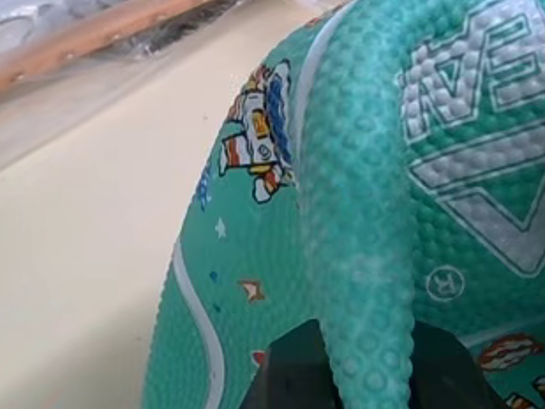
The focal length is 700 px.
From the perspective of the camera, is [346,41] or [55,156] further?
[55,156]

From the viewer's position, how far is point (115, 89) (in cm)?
39.5

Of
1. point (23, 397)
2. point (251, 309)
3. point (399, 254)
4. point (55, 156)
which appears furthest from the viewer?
point (55, 156)

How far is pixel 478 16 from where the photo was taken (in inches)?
3.63

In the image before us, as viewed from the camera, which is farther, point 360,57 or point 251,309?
point 251,309

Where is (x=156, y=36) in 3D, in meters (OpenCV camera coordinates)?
(-0.069, -0.098, 0.422)

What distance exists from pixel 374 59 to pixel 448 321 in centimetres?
4.2

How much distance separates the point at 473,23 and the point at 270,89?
1.28 inches

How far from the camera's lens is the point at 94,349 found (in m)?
0.25

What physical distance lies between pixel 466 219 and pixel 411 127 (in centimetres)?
1.7

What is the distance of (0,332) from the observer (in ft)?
0.87

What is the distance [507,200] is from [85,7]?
1.342 feet

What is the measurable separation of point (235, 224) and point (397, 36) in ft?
0.15

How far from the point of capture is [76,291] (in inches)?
10.92

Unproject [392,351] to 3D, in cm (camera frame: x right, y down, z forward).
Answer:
(1.2, 1.4, 6.6)

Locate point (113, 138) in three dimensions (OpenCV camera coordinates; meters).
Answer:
(-0.081, -0.033, 0.364)

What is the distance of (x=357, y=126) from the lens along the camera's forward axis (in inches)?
2.91

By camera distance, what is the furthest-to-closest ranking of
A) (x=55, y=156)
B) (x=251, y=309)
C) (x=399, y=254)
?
(x=55, y=156)
(x=251, y=309)
(x=399, y=254)

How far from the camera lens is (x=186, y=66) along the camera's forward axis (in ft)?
1.35

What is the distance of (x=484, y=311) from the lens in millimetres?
103

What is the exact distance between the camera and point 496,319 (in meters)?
0.10

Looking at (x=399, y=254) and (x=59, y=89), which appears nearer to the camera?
(x=399, y=254)
